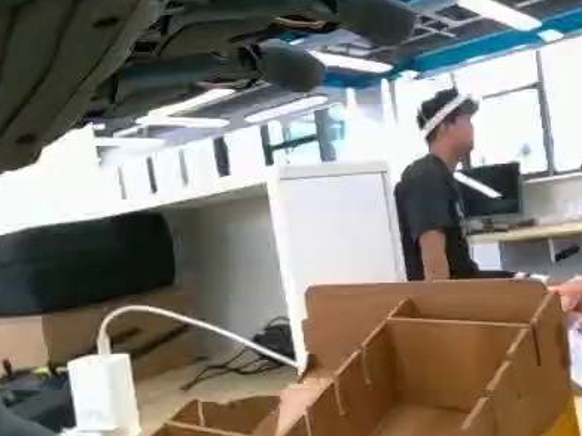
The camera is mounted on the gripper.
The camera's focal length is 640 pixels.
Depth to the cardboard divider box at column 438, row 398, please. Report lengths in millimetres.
369 millimetres, roughly.
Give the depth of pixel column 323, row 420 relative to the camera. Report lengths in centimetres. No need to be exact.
Its depth is about 35 centimetres.
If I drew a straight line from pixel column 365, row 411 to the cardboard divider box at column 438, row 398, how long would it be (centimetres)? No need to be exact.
They're about 4 centimetres apart.
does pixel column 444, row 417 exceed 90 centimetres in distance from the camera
No.
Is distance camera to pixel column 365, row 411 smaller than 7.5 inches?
No.
